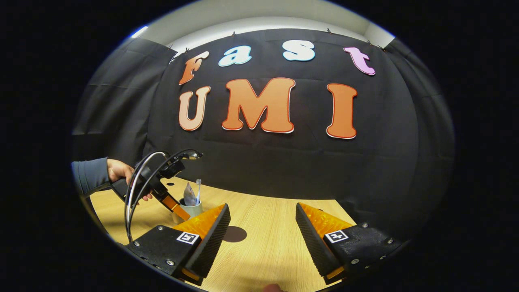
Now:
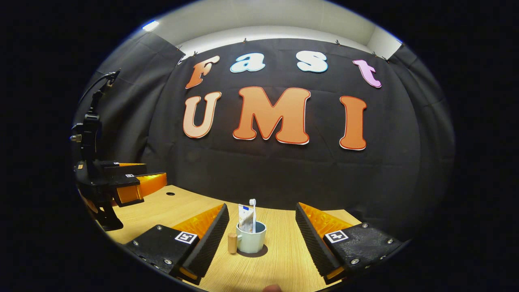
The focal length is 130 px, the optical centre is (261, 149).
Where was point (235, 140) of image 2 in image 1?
[224, 131]
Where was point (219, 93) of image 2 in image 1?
[209, 87]
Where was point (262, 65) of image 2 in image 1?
[249, 57]
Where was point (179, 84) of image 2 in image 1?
[173, 80]
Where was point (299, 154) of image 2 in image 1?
[285, 142]
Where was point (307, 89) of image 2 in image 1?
[292, 78]
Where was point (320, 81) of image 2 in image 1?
[307, 69]
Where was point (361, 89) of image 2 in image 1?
[351, 76]
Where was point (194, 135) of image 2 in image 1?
[188, 128]
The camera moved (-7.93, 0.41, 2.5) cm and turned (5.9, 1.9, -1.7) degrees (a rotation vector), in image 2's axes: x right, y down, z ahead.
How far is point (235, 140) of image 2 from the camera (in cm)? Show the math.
Match in image 1: (224, 131)
Lens distortion: small
With the camera's turn undone = (224, 131) rotated by (-5.9, -1.9, 1.7) degrees = (220, 143)
Disparity in x = 220 − 235 = -15 px
Pixels from centre = 220 − 261 = -41 px
Depth = (focal length × move right − pixels from centre × move ahead) ÷ disparity = (130 × (-7.93) − (-41) × 2.5) ÷ (-15) = (-1030.9 − (-102.5)) ÷ (-15) = -928.4 ÷ (-15) = 61.9 cm
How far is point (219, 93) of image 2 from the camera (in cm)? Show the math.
Match in image 1: (209, 87)
Lens distortion: too large to triangulate
Estimated depth ≈ 63.5 cm
